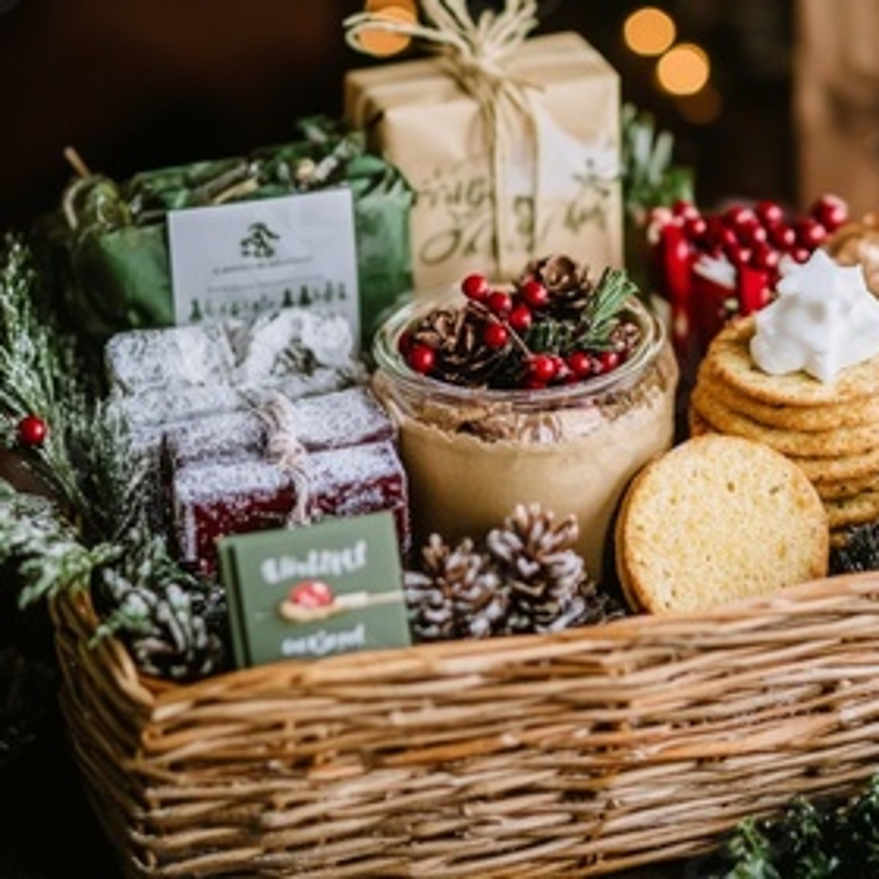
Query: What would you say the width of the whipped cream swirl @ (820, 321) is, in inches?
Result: 1.6 inches
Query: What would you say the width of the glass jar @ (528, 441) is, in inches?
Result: 3.3 inches
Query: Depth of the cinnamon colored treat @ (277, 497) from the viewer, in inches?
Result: 31.5 inches
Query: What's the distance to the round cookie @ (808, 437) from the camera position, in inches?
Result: 32.8 inches
